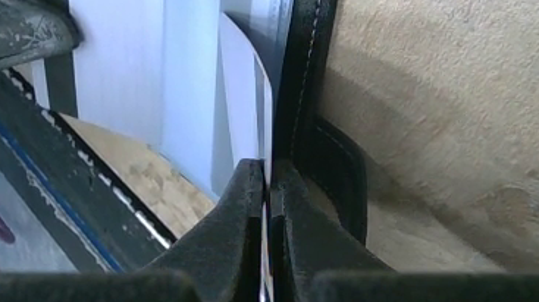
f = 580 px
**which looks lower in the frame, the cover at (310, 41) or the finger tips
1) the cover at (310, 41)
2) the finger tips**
2

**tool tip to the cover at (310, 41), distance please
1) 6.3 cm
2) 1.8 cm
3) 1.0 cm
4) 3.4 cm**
4

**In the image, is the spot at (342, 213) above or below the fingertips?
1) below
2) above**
1

